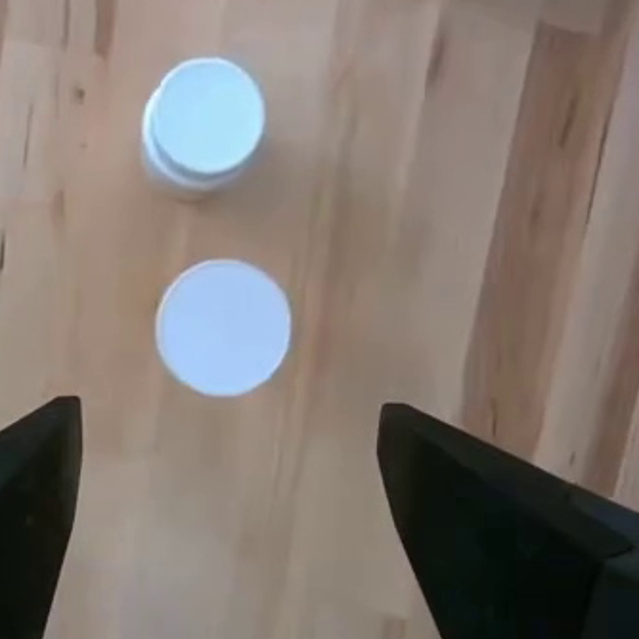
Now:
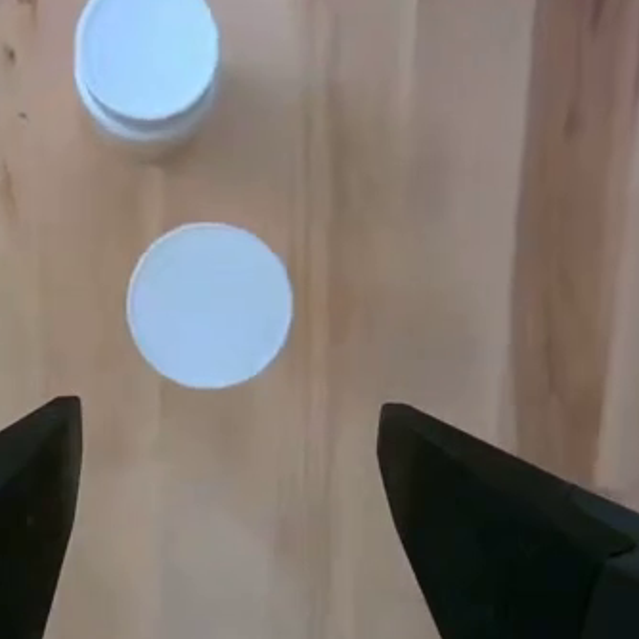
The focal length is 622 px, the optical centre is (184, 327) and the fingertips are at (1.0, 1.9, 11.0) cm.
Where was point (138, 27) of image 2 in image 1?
[204, 101]
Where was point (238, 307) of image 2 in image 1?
[249, 331]
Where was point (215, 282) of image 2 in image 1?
[234, 309]
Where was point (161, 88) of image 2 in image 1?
[213, 149]
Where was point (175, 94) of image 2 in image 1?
[223, 156]
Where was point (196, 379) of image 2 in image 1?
[210, 387]
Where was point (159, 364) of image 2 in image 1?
[179, 372]
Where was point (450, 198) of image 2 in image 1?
[428, 265]
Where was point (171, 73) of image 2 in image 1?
[223, 139]
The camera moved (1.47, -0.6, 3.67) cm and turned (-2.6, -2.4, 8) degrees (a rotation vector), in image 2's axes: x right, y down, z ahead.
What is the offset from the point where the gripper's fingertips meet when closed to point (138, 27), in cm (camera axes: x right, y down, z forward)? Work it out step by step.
Match in image 1: (204, 101)
Lens distortion: small
With the camera's turn undone = (204, 101) rotated by (2.6, 2.4, -8) degrees = (196, 66)
Disparity in x = 196 − 138 = 58 px
Pixels from centre = 196 − 184 = 12 px
Depth = (focal length × move right − pixels from centre × move ahead) / disparity = (622 × 1.47 − 12 × 3.67) / 58 = (914.34 − 44.04) / 58 = 870.3 / 58 = 15.0 cm
Right of the camera = (x − centre x) × depth / focal length = (138 − 184) × 15.0 / 622 = -1.1 cm
Down from the camera = (y − centre y) × depth / focal length = (27 − 327) × 15.0 / 622 = -7.2 cm
From the fingertips = (right, down, depth) − fingertips = (-1.1, -7.2, 15.0) − (1.0, 1.9, 11.0) = (-2.1, -9.1, 4.0) cm
If I closed now, would that point be between the fingertips? no
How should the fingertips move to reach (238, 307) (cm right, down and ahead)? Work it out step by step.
Match in image 1: (249, 331)
Lens distortion: small
With the camera's turn undone = (249, 331) rotated by (2.6, 2.4, -8) degrees = (273, 292)
Disparity in x = 273 − 238 = 35 px
Pixels from centre = 273 − 184 = 89 px
Depth = (focal length × move right − pixels from centre × move ahead) / disparity = (622 × 1.47 − 89 × 3.67) / 35 = (914.34 − 326.63) / 35 = 587.71 / 35 = 16.8 cm
Right of the camera = (x − centre x) × depth / focal length = (238 − 184) × 16.8 / 622 = 1.5 cm
Down from the camera = (y − centre y) × depth / focal length = (307 − 327) × 16.8 / 622 = -0.5 cm
From the fingertips = (right, down, depth) − fingertips = (1.5, -0.5, 16.8) − (1.0, 1.9, 11.0) = (0.5, -2.4, 5.8) cm
If I closed now, would that point be between the fingertips? no
